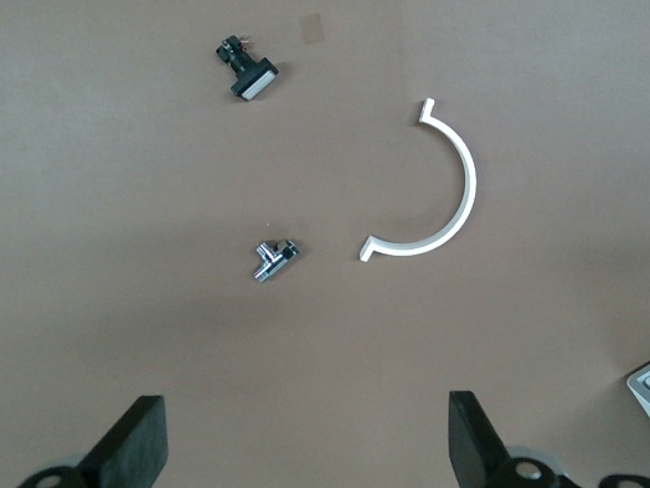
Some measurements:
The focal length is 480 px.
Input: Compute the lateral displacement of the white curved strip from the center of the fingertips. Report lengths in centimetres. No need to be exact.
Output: right 8
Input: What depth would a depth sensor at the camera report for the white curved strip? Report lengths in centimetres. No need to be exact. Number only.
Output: 55
